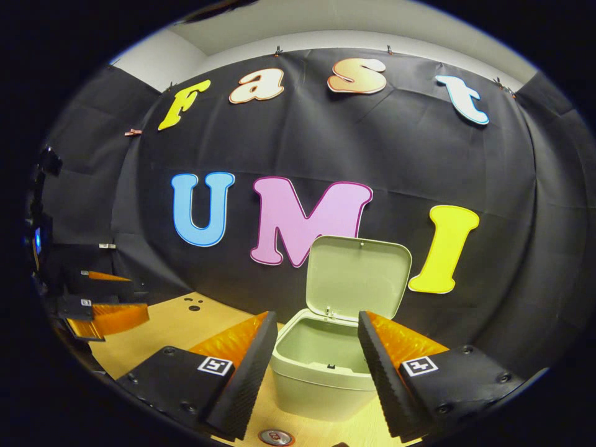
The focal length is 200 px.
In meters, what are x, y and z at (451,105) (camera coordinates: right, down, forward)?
(0.468, -0.440, 0.373)

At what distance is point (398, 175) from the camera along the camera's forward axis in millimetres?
455

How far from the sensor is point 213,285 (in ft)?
2.53

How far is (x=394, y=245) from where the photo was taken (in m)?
0.30

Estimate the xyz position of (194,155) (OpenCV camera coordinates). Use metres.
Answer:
(-0.386, -0.282, 0.619)

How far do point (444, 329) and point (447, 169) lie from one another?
0.59 m

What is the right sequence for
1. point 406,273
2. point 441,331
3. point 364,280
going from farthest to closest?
point 441,331
point 364,280
point 406,273

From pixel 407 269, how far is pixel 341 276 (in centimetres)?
12.3

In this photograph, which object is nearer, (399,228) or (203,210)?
(399,228)

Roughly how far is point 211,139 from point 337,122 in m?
0.44

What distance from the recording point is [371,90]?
0.46 metres

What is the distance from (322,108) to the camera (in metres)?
0.51

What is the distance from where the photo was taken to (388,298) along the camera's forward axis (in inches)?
12.42

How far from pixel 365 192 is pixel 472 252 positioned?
14.55 inches

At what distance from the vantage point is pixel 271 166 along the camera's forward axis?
56.8 centimetres

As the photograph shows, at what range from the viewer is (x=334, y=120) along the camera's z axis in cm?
50.2

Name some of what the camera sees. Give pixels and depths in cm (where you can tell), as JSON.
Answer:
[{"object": "pop can", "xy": [276, 437]}, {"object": "pale green bin", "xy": [324, 372], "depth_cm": 21.3}, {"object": "wooden table", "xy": [169, 329], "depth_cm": 51.8}]

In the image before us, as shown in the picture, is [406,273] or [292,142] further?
[292,142]
